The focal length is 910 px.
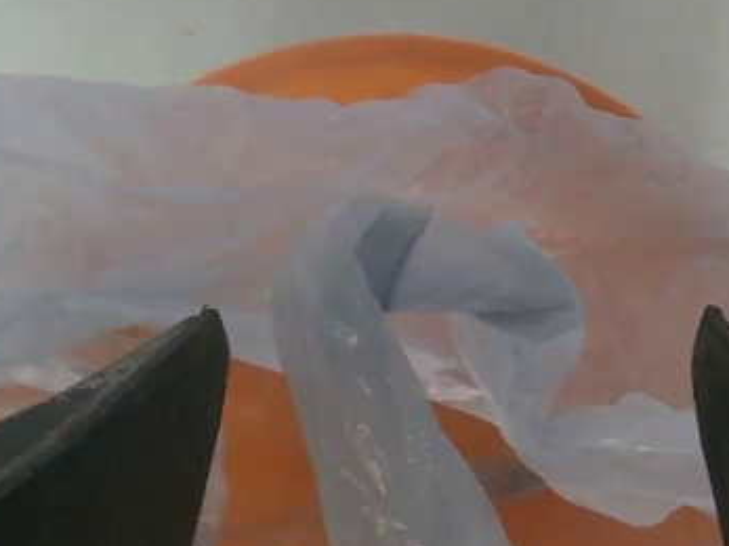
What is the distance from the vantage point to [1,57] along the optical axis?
0.546 metres

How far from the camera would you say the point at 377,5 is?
20.03 inches

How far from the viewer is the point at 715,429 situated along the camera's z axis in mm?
133

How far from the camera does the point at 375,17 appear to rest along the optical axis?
0.508m

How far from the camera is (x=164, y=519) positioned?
0.125 meters

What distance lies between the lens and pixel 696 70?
0.473 m

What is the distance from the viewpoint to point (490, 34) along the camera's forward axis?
1.627 feet
